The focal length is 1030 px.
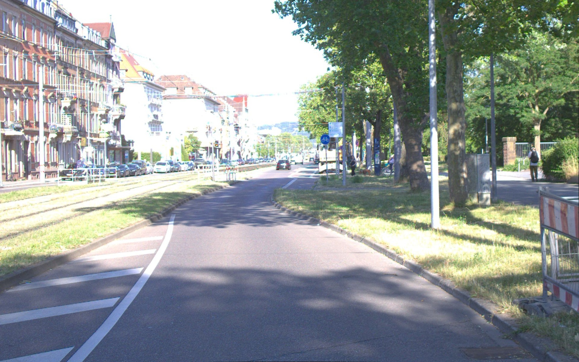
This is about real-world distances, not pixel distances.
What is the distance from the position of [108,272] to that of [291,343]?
23.3 feet

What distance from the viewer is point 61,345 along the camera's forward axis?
8951 millimetres

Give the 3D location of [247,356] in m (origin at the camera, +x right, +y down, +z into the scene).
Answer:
(-0.33, 1.45, 8.44)

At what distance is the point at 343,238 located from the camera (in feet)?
75.7

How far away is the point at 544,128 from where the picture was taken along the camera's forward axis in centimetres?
6903

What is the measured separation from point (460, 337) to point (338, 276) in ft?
17.7

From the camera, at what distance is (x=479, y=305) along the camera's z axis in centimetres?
1075

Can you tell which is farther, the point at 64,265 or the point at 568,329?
the point at 64,265

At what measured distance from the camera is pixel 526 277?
1174 centimetres

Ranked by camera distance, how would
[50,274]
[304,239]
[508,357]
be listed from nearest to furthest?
[508,357]
[50,274]
[304,239]

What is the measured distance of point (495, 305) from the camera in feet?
34.5

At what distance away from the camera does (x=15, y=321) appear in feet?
34.2

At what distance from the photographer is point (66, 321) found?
10499 millimetres

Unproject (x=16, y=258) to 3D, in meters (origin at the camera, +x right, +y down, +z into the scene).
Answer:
(-4.28, 1.28, 16.31)

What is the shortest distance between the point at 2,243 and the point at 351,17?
21.5 m

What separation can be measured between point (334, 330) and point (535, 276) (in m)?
3.08

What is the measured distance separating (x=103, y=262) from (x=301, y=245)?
513 cm

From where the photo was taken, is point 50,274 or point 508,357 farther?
point 50,274

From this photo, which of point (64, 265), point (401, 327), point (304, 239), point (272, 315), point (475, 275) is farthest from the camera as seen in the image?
point (304, 239)

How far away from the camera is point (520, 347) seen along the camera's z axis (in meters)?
8.57

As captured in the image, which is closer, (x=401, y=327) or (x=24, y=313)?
(x=401, y=327)

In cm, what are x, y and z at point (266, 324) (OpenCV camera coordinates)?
(-21, 145, 1024)

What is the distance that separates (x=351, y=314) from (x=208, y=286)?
3106 millimetres
